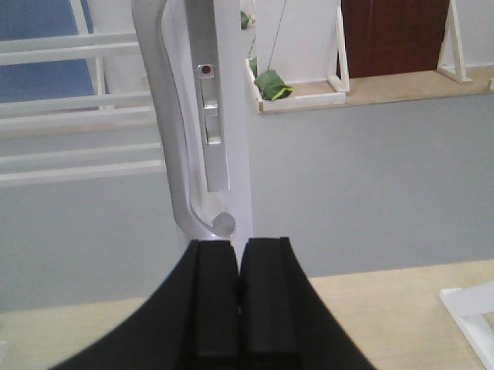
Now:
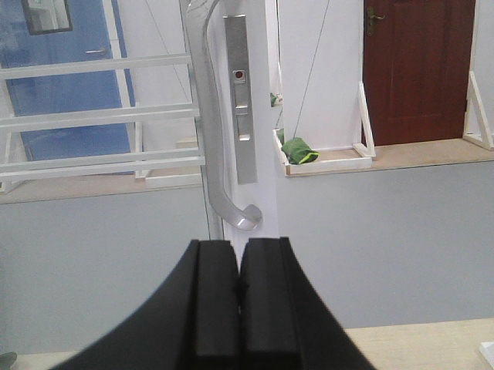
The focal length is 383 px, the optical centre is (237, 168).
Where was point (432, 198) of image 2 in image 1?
[403, 136]
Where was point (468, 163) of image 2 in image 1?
[440, 98]
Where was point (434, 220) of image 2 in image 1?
[404, 159]
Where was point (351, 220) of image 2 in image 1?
[323, 160]
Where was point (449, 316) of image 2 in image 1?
[412, 259]
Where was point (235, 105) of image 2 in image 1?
[202, 104]
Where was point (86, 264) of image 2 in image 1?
[53, 212]
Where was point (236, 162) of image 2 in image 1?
[205, 169]
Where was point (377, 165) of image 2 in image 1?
[350, 100]
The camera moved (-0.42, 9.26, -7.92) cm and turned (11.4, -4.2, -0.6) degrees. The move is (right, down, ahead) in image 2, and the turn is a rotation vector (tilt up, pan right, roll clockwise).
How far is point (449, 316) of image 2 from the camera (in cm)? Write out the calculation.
In image 1: (412, 259)
Lens distortion: small
Corrected for the turn = (412, 259) rotated by (-11.4, 4.2, 0.6) degrees = (460, 353)
Shift in y = 353 - 316 = 37 px
Pixels from centre = 353 - 168 = 185 px
Depth = (focal length * move down - pixels from centre * move ahead) / shift = (383 * 9.26 - 185 * (-7.92)) / 37 = (3546.58 - (-1465.2)) / 37 = 5011.78 / 37 = 135.5 cm
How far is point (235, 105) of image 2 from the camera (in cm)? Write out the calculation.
In image 1: (202, 104)
Lens distortion: small
Corrected for the turn = (202, 104) rotated by (-11.4, 4.2, 0.6) degrees = (231, 181)
Shift in y = 181 - 105 = 76 px
Pixels from centre = 181 - 168 = 13 px
Depth = (focal length * move down - pixels from centre * move ahead) / shift = (383 * 9.26 - 13 * (-7.92)) / 76 = (3546.58 - (-102.96)) / 76 = 3649.54 / 76 = 48.0 cm
